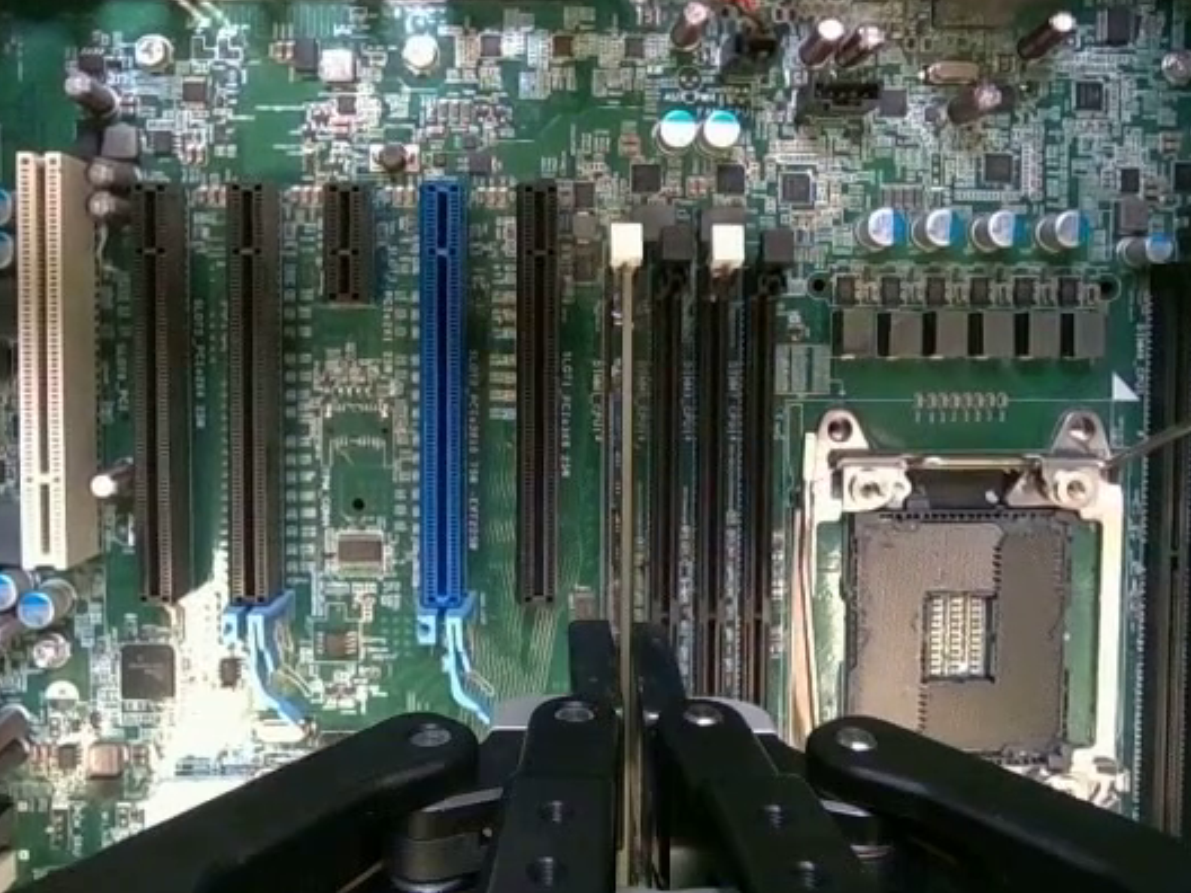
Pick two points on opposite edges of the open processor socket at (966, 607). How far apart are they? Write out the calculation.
Actual span ~ 7.6 cm
Opposite edges: (797, 607), (1122, 607)
Span in the image = 1122 - 797 = 325 px
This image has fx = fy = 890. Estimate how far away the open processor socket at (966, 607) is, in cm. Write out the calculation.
Depth = focal length * actual span / span in the image = 890 * 7.6 / 325 = 20.8 cm
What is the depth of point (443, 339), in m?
0.189
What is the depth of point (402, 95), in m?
0.195
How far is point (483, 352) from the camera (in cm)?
19.7
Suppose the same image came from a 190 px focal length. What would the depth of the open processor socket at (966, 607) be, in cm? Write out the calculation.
Depth = focal length * actual span / span in the image = 190 * 7.6 / 325 = 4.4 cm
